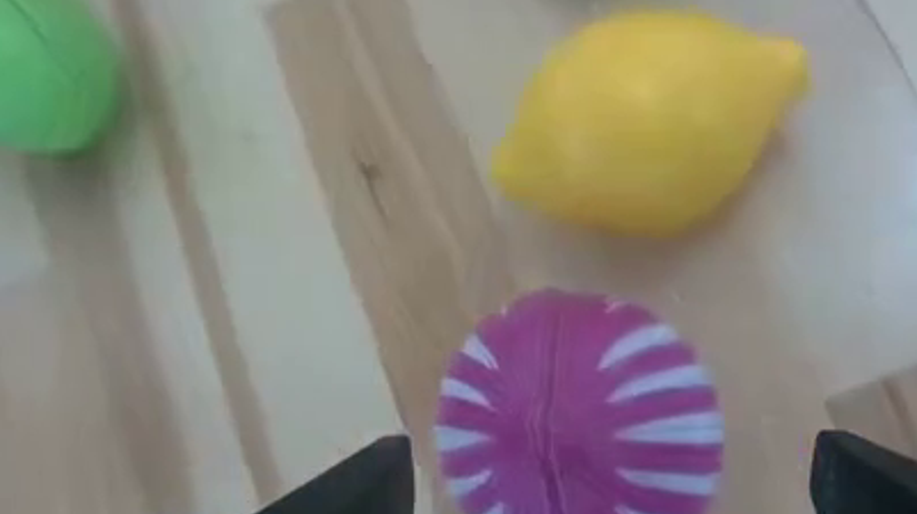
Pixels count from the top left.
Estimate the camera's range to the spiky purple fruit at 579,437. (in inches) 4.9 inches
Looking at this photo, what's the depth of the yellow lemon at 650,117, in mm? 131 millimeters
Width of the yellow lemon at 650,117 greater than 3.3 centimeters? Yes
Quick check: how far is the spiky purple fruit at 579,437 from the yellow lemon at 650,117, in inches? 2.3 inches
